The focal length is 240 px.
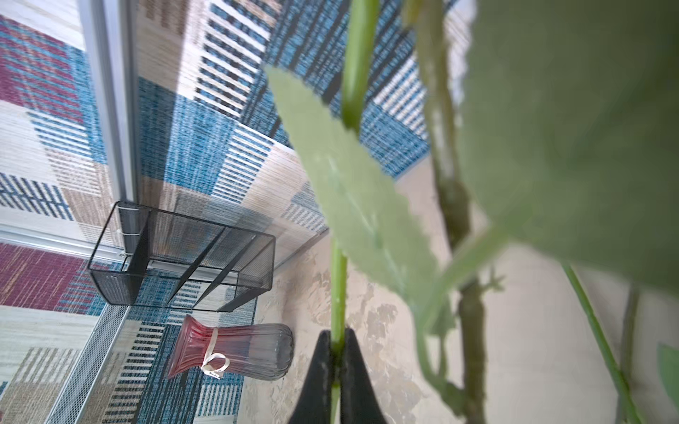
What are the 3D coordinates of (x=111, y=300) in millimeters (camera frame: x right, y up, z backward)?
(-521, -199, -555)

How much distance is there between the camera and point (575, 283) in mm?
179

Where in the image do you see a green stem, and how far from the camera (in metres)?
(338, 290), 0.083 metres

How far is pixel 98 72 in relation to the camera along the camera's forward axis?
0.244 metres

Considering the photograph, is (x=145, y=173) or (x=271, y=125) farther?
(x=145, y=173)

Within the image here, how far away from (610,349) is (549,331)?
3.2 cm

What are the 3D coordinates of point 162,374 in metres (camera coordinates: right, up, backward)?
(-0.488, -0.436, -0.672)

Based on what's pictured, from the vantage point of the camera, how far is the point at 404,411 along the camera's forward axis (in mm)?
262

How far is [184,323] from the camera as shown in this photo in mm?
442

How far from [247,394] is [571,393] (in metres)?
0.724

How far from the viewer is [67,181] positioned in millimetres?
456

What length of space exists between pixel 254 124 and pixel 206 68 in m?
0.089

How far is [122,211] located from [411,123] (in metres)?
0.543

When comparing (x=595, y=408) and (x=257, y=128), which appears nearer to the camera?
(x=595, y=408)

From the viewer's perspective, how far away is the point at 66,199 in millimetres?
502

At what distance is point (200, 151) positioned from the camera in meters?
0.407

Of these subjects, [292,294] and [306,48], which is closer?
[306,48]

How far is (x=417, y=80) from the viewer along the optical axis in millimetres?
300
